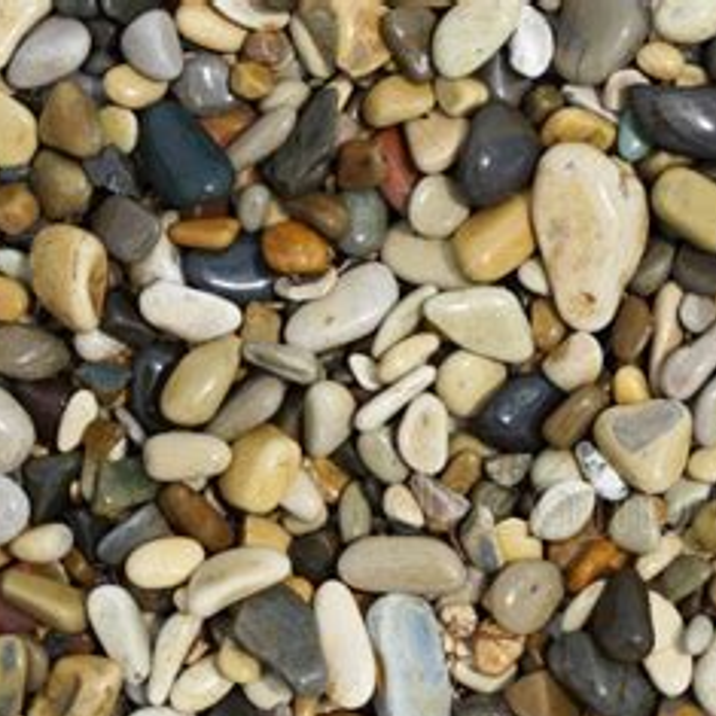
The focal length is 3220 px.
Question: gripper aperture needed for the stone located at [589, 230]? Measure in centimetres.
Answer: 2.8 centimetres

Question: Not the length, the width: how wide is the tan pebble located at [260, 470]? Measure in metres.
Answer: 0.021 metres

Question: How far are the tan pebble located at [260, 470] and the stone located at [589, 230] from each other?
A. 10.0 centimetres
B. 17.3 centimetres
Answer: A

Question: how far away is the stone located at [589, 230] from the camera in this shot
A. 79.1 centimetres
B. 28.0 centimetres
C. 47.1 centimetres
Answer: A

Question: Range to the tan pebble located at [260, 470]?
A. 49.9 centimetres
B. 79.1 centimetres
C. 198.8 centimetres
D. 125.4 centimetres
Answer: B

